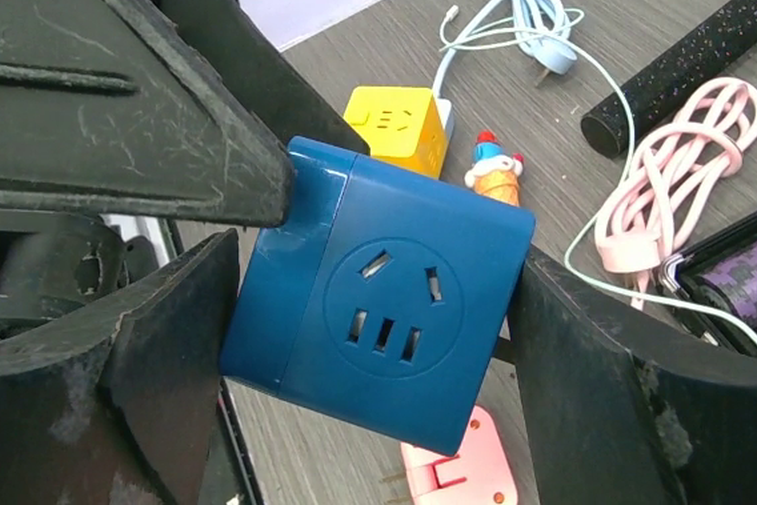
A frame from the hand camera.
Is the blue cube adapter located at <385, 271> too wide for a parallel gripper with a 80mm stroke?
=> no
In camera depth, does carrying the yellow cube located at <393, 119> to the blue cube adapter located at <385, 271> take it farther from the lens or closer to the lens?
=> closer
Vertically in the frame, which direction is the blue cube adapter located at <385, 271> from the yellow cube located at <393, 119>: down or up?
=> down
